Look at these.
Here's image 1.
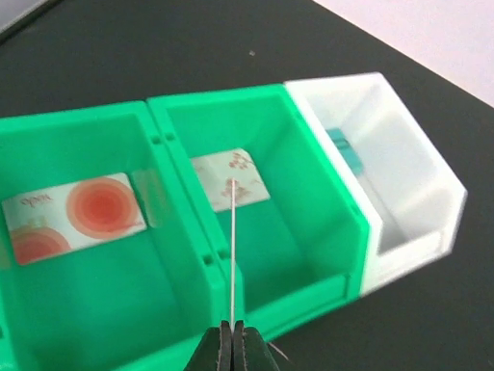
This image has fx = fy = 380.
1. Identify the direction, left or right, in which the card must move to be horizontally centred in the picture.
right
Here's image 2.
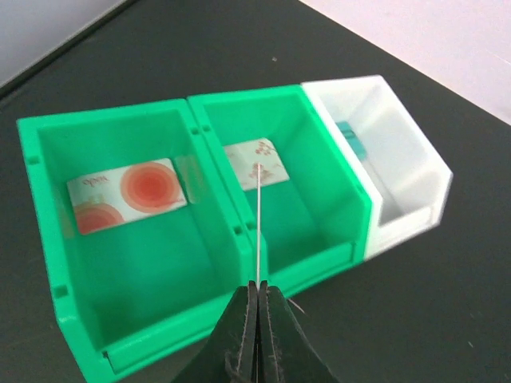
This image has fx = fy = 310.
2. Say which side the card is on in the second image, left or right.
left
